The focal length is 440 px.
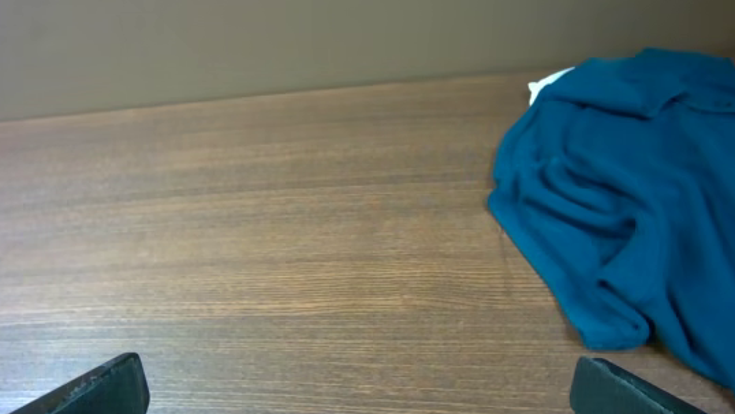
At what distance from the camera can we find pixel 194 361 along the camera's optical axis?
0.945 ft

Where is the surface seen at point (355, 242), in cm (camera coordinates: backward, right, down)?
(-36.0, -0.9, 2.9)

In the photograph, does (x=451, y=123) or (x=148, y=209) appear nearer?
(x=148, y=209)

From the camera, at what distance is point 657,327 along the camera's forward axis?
250 mm

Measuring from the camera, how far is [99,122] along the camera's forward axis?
2.008 feet

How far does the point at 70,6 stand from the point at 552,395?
664 millimetres

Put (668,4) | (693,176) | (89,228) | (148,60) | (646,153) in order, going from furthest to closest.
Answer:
(148,60) → (668,4) → (89,228) → (646,153) → (693,176)

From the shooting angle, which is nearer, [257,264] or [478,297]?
[478,297]

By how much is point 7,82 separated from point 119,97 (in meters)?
0.153

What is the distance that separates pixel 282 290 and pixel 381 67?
371mm

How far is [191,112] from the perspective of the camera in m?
0.600

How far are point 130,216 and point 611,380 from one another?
1.447 ft

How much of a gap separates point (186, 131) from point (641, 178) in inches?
19.46

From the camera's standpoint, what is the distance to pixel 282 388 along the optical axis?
0.265 meters

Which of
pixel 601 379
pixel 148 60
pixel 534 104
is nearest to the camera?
pixel 601 379

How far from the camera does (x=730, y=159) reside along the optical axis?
0.313 meters

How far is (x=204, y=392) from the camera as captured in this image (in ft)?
0.883

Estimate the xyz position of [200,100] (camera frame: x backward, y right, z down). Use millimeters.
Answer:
(-631, -238, -151)

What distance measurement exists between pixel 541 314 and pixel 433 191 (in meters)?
0.153

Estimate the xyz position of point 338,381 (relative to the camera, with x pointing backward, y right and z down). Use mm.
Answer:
(-265, -18, 105)

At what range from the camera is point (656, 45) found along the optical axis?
564mm

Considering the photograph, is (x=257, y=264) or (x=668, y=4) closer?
(x=257, y=264)

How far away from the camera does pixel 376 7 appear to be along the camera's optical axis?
0.541 m
